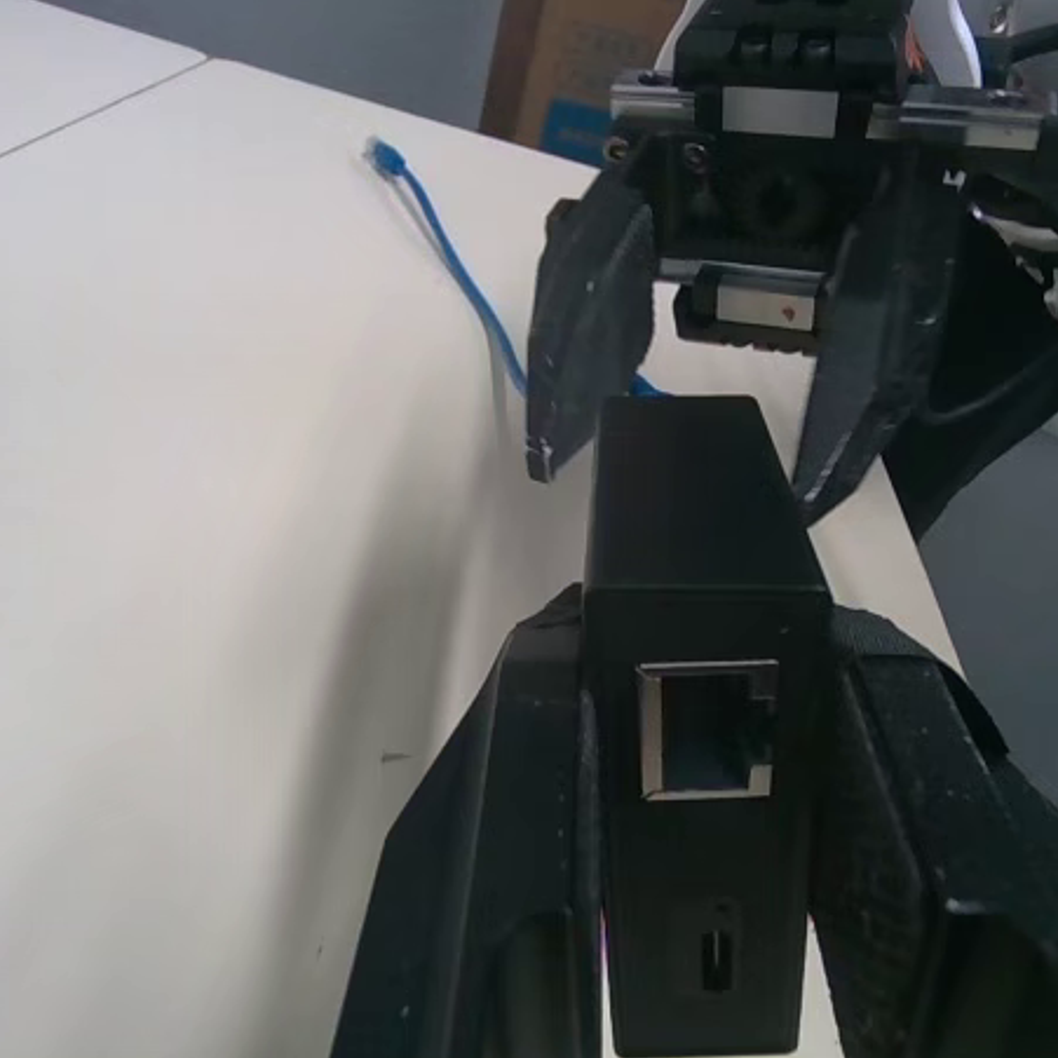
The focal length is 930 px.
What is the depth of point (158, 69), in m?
0.53
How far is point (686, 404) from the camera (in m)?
0.11
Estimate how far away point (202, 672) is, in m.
0.21
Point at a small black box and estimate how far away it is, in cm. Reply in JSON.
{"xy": [707, 597], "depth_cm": 7.4}
